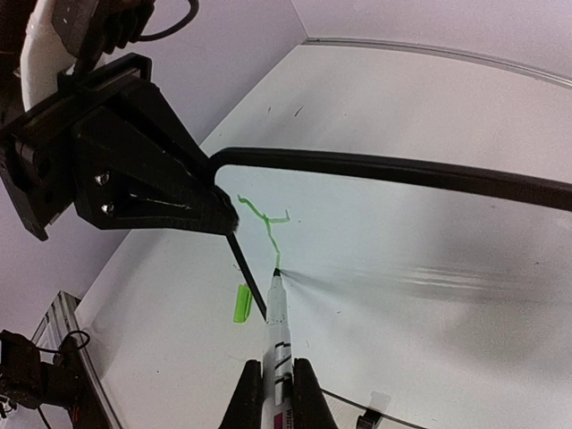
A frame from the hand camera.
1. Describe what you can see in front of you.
A white surface has a thin green branching line drawn on it, with a small green rectangle nearby. A white pen-like tool with a dark tip touches the surface at the end of the line, held by black fingers at the bottom of the view. A black gripper-like part and a black bar or cable reach in from the upper left.
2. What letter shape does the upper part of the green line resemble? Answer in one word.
Y
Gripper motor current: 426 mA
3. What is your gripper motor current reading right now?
My gripper motor current reads 426 mA.
4. Along the viewing direction, how far away is the surface at x=175, y=125? Give it in cm. Digits only.
13.2
5. How far back from the lens is the marker seen at x=278, y=326? Give it in cm. Digits only.
10.5
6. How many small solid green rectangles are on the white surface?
Just one.
